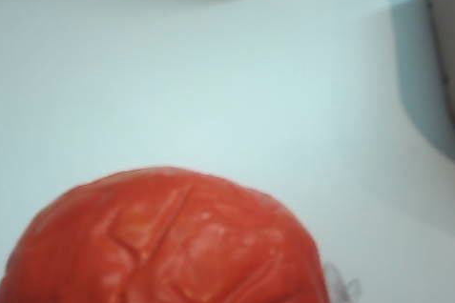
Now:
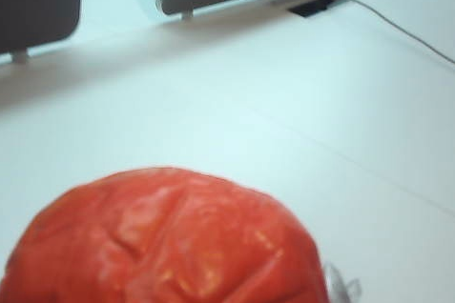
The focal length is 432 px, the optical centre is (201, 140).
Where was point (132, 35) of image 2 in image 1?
out of view
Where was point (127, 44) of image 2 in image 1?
out of view
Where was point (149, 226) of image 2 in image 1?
moved
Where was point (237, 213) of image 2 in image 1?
moved
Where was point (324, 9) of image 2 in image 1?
out of view
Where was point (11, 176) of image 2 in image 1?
out of view
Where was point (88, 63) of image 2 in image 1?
out of view
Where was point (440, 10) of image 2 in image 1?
out of view
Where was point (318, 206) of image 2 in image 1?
out of view
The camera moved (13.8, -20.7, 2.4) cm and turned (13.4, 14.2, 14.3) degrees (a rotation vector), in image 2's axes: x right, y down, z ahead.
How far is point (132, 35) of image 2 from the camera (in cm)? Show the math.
Match in image 1: out of view, so can't triangulate
Estimated depth ~ 78.8 cm
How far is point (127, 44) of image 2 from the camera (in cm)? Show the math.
Match in image 1: out of view, so can't triangulate
Estimated depth ~ 75.8 cm
